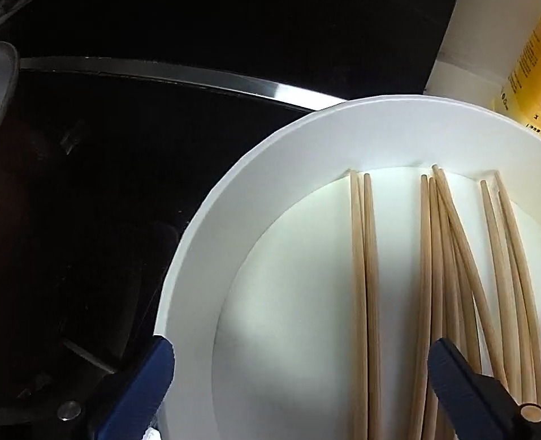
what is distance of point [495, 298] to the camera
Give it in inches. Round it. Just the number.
7

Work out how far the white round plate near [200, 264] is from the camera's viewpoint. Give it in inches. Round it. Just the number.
6

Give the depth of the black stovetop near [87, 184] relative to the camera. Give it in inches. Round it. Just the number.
8

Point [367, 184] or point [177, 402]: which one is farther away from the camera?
point [367, 184]

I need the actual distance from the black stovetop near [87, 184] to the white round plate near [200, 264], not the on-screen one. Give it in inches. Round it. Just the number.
4

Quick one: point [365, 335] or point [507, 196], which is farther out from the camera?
point [507, 196]

